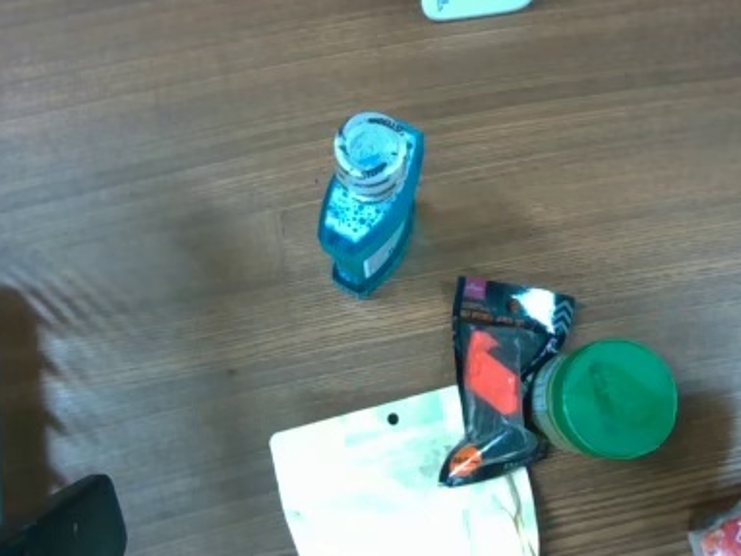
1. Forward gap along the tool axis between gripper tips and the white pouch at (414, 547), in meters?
Roughly 0.194 meters ahead of the tips.
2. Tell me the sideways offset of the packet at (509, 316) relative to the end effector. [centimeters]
It comes to 4.6 centimeters right.
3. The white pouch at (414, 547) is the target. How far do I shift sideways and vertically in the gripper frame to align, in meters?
You'd move 0.014 meters left and 0.229 meters down.
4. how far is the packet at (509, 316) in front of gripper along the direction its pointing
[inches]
11.6 inches more.
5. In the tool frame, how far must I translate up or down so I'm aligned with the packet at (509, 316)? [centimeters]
It's 13.0 centimeters down.
